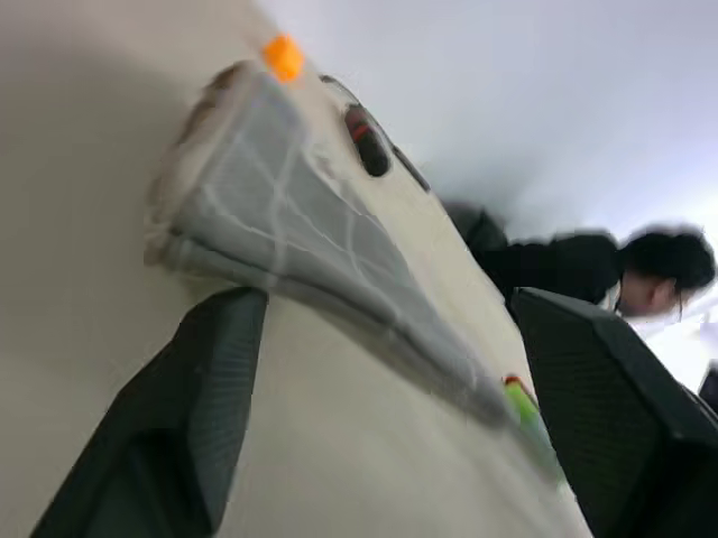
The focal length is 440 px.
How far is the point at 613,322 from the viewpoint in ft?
0.24

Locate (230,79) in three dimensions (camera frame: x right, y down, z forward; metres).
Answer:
(-0.059, -0.089, 0.203)

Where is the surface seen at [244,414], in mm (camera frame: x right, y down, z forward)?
(-21, 27, 82)

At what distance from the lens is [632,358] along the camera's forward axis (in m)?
0.07

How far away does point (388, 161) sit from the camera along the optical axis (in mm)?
579

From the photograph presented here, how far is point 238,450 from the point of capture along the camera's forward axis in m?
0.08

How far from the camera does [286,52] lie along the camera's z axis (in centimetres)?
52.7

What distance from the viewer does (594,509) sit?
7.0cm

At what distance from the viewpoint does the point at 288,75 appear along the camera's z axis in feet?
1.72

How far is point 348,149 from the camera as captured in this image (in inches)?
22.18

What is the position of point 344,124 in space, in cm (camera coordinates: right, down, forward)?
(-1.8, -20.1, 60.9)

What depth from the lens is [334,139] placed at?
0.54 meters
